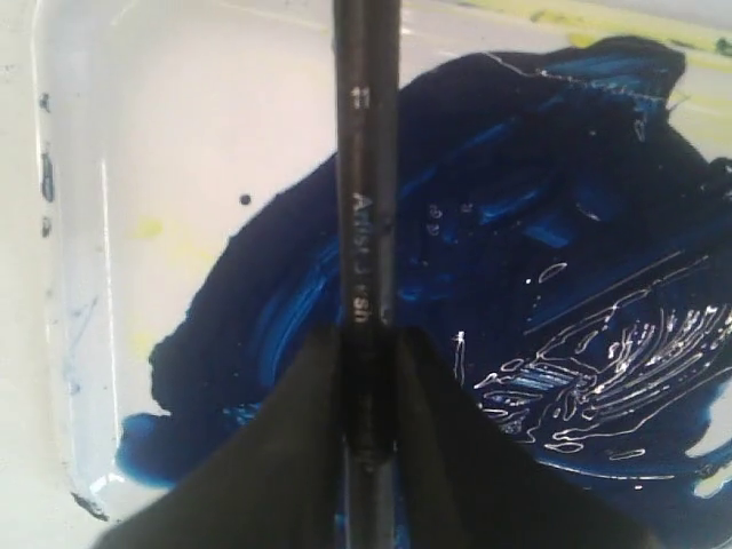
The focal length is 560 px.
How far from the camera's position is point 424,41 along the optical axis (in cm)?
14.9

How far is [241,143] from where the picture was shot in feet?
0.527

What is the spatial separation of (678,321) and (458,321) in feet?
0.227

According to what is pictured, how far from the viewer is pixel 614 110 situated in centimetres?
15.5

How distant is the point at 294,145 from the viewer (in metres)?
0.160

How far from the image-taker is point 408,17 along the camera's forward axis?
0.146 m

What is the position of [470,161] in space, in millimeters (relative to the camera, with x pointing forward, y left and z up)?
(160, -30, 25)

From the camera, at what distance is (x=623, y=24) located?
147 millimetres

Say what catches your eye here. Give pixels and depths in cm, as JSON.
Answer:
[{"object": "brush", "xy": [366, 173], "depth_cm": 9.8}]

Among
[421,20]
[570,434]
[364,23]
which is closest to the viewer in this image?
[364,23]

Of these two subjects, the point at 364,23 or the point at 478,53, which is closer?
the point at 364,23

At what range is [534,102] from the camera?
0.154m

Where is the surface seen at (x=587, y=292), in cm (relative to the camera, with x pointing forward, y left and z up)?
(17.5, -6.9, -1.4)

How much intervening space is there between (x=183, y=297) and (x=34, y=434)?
0.081 m

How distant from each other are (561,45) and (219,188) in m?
0.102

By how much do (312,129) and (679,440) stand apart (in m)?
0.163

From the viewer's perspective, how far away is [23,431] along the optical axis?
202mm

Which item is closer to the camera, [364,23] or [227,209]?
[364,23]
